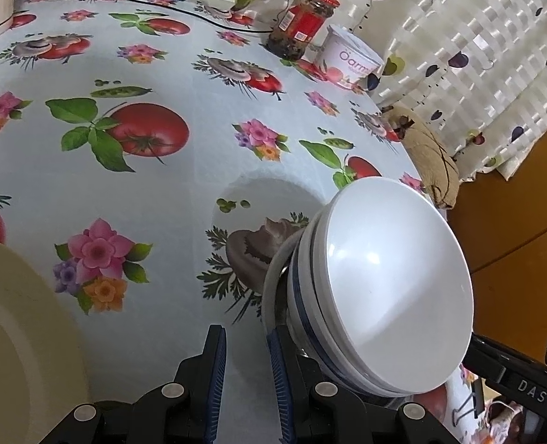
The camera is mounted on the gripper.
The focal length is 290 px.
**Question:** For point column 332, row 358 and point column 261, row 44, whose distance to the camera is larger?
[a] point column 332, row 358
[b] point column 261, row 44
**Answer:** b

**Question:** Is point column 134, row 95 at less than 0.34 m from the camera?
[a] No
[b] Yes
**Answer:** b

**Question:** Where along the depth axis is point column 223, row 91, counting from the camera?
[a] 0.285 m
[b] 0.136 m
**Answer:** a

